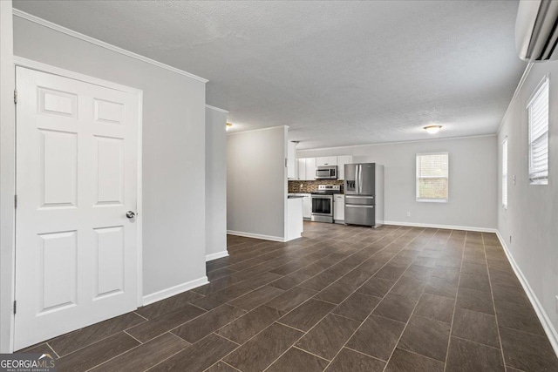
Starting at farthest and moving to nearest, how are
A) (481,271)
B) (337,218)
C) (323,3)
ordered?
(337,218) > (481,271) > (323,3)

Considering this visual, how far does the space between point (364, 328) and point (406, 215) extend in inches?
250

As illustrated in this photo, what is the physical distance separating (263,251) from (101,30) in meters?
3.81

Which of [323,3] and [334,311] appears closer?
[323,3]

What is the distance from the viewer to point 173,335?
220 centimetres

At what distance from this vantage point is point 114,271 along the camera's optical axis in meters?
2.54

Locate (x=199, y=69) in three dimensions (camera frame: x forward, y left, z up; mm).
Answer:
(3049, 865, 1267)

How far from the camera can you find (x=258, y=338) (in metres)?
2.16

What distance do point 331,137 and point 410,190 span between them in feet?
9.14

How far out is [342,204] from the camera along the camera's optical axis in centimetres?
845

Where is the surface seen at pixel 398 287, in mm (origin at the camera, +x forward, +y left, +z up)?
(3264, -1382, -1174)

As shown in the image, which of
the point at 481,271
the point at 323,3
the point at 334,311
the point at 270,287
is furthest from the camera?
the point at 481,271

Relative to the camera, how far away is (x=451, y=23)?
2.20m

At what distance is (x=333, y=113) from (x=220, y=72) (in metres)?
2.36

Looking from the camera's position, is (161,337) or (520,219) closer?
(161,337)

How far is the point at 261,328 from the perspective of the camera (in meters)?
2.32

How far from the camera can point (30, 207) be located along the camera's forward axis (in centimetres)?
211

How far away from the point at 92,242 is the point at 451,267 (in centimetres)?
441

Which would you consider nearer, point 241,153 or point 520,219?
point 520,219

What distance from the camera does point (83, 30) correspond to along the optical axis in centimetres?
229

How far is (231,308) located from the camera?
2.68 metres

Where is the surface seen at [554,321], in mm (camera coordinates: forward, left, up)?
(2057, -2019, -995)

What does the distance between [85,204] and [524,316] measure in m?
3.97
